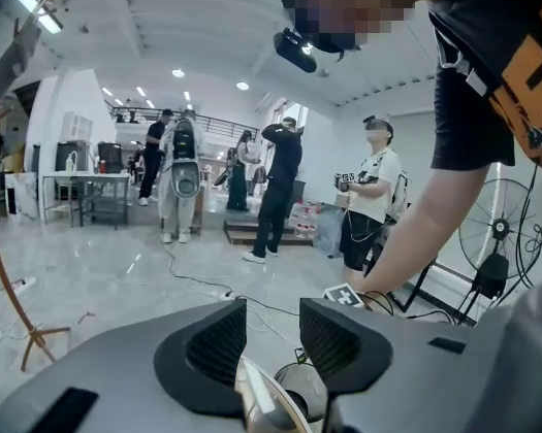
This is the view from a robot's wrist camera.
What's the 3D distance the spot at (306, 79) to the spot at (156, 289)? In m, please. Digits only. 3.60
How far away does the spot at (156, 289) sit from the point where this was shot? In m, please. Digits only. 0.98
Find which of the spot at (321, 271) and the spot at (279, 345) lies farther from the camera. spot at (321, 271)
